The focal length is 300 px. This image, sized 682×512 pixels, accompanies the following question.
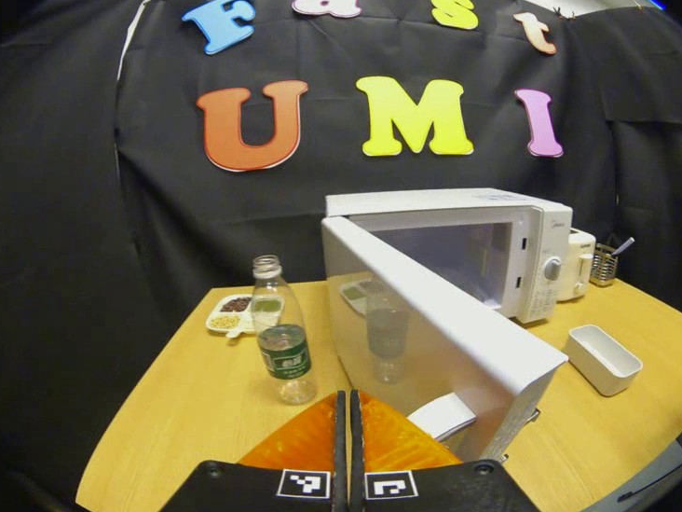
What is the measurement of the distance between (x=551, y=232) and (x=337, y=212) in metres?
0.34

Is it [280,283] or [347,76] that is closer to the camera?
[280,283]

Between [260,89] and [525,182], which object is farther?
[525,182]

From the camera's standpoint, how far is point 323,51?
0.69 metres

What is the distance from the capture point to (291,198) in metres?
0.78

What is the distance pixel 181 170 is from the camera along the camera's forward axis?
0.70 m

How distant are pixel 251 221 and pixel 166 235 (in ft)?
0.85

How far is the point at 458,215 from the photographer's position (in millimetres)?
389

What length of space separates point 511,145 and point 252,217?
84.3 cm

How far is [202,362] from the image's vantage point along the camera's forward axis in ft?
1.41

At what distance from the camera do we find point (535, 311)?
0.44 m

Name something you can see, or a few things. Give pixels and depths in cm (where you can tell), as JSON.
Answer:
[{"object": "water bottle", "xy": [282, 334]}, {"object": "door handle", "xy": [443, 415], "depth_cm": 11.1}, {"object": "empty white dish", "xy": [602, 359]}, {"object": "white microwave", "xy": [453, 236], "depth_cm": 58.2}, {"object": "snack tray", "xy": [227, 320], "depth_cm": 54.2}]

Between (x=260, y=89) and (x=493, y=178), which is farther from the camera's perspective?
(x=493, y=178)

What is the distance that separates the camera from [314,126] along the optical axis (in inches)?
29.46

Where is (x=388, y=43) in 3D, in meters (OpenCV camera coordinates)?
(0.135, -0.755, 0.693)

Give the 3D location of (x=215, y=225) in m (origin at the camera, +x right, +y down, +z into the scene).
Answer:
(-0.341, -0.096, 0.756)

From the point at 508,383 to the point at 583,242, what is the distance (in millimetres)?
574

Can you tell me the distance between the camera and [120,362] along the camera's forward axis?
1.986 ft
